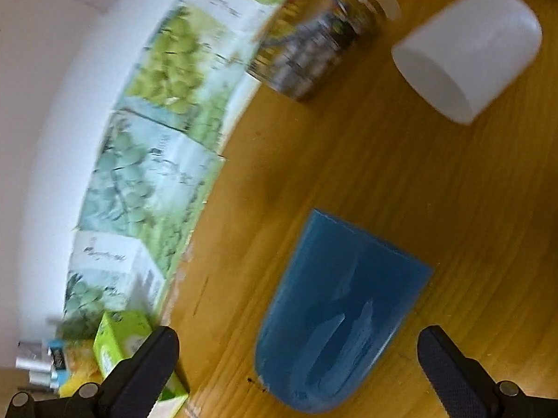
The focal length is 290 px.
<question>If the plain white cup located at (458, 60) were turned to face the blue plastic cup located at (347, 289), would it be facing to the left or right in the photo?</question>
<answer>left</answer>
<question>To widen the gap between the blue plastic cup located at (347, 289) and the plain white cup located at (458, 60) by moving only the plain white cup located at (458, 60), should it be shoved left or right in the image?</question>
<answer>right</answer>
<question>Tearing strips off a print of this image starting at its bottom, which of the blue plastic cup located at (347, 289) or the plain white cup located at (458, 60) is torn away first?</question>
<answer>the blue plastic cup</answer>
